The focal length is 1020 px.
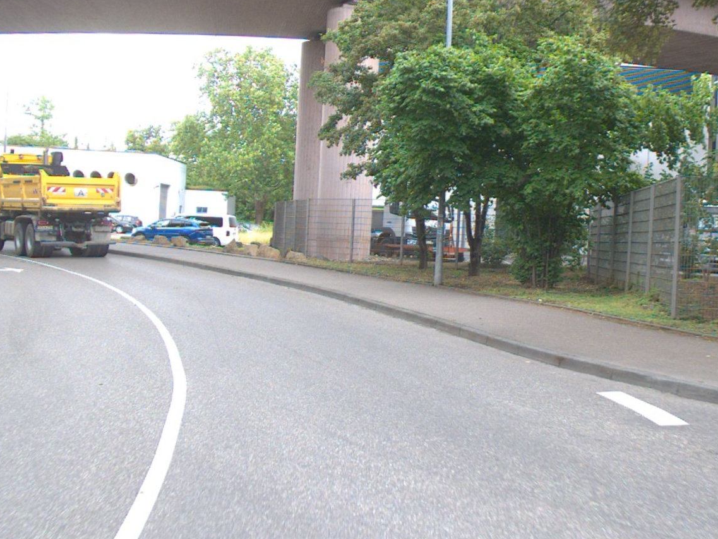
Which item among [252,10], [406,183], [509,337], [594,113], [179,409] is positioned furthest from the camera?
[252,10]

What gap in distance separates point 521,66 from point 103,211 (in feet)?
50.0

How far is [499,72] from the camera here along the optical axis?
808 inches

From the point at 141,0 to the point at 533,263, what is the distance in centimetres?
2069

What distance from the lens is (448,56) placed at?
2174 centimetres

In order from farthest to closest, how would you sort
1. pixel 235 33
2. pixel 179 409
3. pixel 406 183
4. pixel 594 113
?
pixel 235 33 > pixel 406 183 > pixel 594 113 > pixel 179 409

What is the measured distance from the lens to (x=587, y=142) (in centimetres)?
2047

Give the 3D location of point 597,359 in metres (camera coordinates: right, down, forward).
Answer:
(2.50, 0.91, 10.59)

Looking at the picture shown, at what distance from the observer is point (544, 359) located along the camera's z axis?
37.6 ft

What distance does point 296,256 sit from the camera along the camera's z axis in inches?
1372

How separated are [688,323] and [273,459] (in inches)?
377

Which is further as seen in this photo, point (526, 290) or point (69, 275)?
point (69, 275)

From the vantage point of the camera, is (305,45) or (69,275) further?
(305,45)

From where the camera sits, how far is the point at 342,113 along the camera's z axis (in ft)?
98.4

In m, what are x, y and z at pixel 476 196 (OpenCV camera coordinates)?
(2.50, -1.47, 21.61)

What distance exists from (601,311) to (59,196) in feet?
69.3

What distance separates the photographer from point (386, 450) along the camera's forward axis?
7.10 m

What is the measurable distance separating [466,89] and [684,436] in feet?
43.5

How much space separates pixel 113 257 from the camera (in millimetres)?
35090

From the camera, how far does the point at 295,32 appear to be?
41.7 m

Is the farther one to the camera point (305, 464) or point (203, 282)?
point (203, 282)

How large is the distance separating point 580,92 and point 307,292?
7.19 meters

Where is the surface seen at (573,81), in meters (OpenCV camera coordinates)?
(4.16, -3.47, 19.45)
